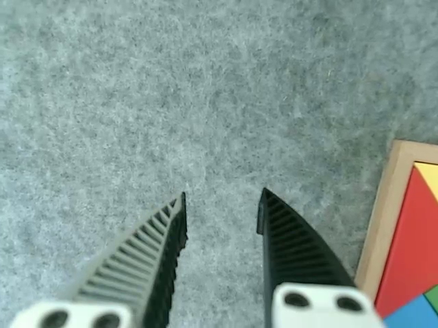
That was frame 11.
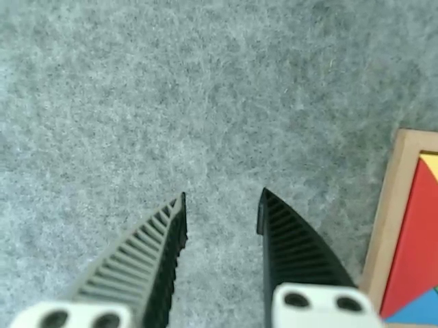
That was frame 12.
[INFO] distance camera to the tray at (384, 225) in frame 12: 15.6 centimeters
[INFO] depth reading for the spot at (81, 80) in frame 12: 14.8 centimeters
